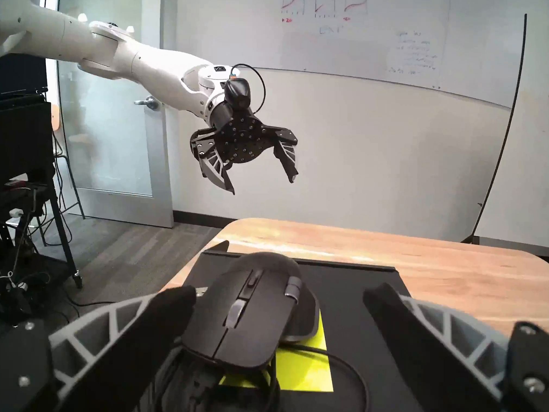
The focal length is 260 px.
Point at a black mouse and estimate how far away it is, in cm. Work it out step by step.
Location: (259, 305)
Edges: (189, 351), (302, 280)
Size in the image = sqrt((302 - 189)^2 + (351 - 280)^2) = 133 px
Real size ≈ 8.0 cm
Depth = focal length * real size / size in the image = 260 * 8.0 / 133 = 15.6 cm
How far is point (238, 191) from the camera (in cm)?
208.4
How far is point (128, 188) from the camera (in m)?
2.14
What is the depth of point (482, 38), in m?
1.43
